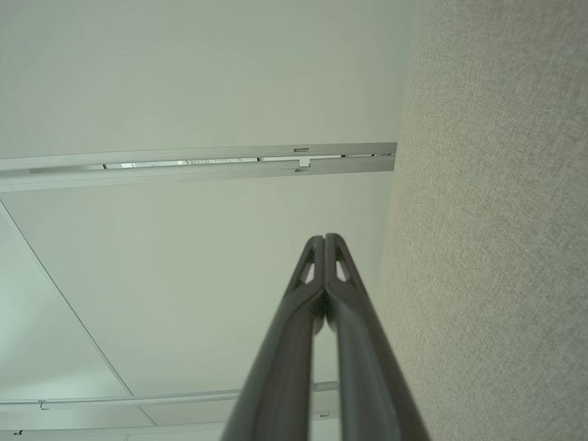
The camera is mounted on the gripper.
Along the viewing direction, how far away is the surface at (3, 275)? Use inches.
Somewhere near 33.3 inches.
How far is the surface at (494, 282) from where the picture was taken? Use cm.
18.5 centimeters.
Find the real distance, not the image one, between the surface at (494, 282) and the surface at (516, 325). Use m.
Somewhere around 0.028 meters.
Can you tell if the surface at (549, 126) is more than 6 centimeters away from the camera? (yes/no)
yes
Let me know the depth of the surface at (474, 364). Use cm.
Maybe 21.1 centimeters.
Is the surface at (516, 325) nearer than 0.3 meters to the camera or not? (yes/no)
yes
